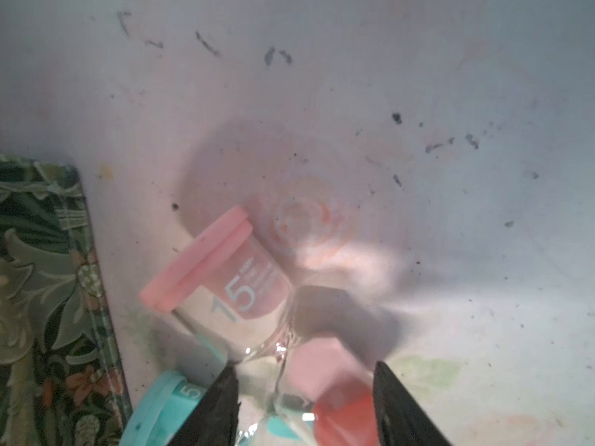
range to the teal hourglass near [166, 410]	12.3 centimetres
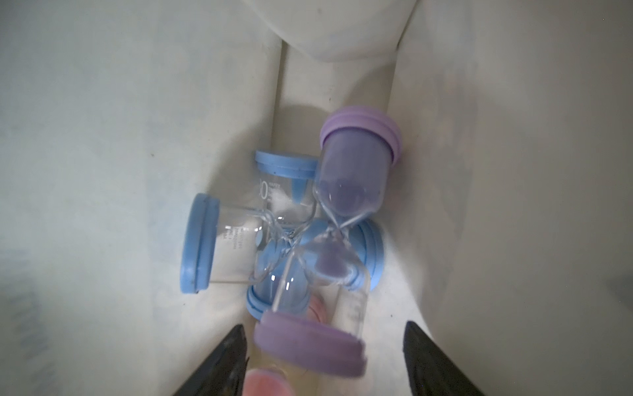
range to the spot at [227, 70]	11.1 centimetres
